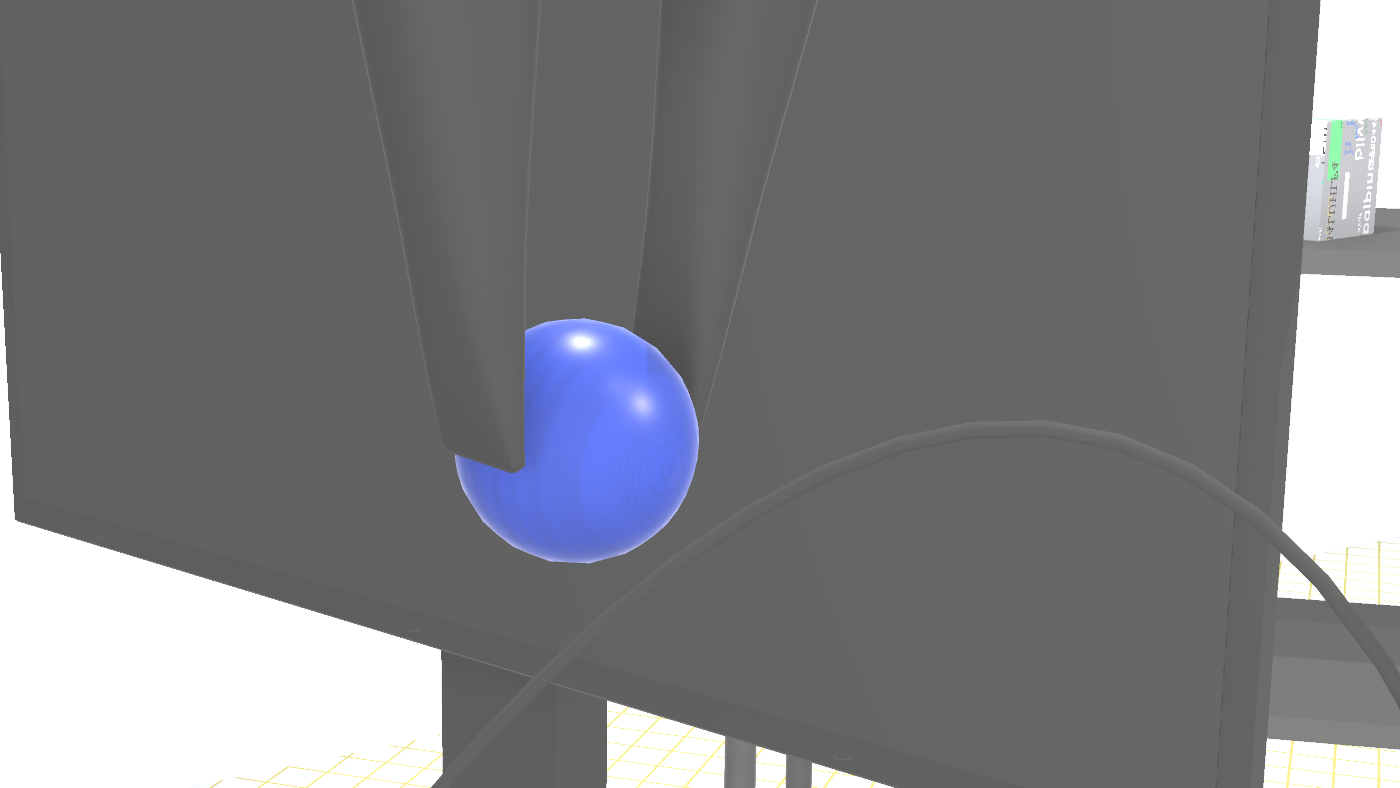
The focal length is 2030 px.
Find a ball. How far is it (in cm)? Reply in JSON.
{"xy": [591, 446], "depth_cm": 31.1}
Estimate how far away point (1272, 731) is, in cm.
122.5
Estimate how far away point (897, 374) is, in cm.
55.6
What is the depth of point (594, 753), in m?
0.692
